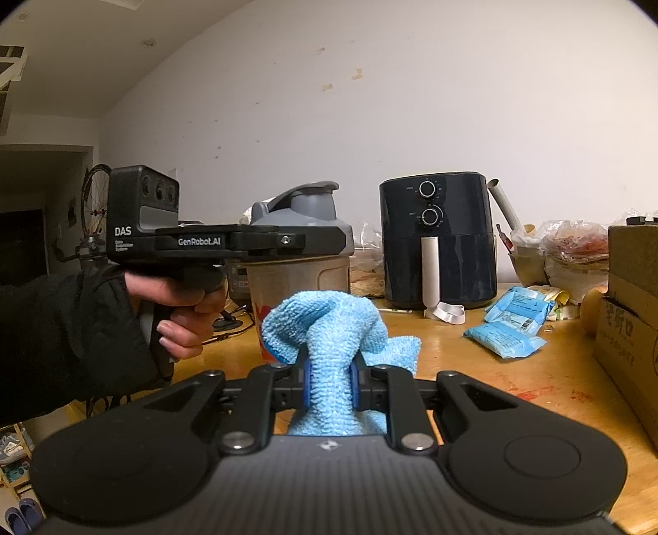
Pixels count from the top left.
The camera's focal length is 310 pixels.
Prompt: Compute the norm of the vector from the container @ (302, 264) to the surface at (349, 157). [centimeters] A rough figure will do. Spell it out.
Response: one hundred centimetres

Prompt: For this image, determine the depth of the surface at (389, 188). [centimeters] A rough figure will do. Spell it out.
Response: sixty-four centimetres

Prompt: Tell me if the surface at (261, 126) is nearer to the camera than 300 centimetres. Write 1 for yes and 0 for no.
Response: 1

